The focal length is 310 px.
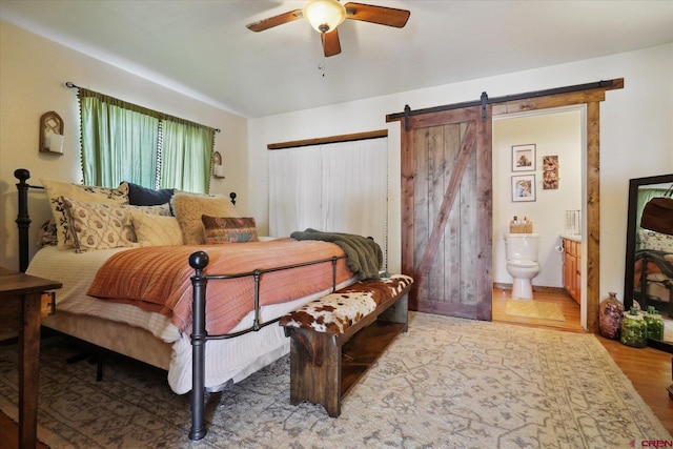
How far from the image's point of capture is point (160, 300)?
1.41m

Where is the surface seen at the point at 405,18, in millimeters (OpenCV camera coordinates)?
(407, -1219, 1815)

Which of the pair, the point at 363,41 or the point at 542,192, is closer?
the point at 363,41

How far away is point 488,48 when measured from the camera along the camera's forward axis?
2625mm

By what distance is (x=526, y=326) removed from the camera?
9.39 ft

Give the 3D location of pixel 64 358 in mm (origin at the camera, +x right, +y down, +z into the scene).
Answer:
(-1893, 930, 2139)

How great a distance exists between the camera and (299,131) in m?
4.19

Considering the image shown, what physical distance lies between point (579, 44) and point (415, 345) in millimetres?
2805

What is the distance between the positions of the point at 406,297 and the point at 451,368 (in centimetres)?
80

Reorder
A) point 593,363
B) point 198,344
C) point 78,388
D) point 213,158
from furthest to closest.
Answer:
1. point 213,158
2. point 593,363
3. point 78,388
4. point 198,344

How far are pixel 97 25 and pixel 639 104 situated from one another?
4.45 meters

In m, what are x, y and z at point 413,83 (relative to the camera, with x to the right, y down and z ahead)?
(0.83, -1.51, 3.30)

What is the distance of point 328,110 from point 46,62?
2.71m

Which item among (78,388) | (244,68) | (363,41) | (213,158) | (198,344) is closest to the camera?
(198,344)

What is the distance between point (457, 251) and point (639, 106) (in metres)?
1.94

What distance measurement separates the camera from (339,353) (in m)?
1.50

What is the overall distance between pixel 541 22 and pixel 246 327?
2.89 meters

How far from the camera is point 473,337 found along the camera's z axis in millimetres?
2596

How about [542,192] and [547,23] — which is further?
[542,192]

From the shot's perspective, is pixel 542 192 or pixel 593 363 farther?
pixel 542 192

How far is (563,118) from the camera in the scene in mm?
4262

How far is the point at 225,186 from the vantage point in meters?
4.21

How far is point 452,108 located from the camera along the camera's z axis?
3246 mm
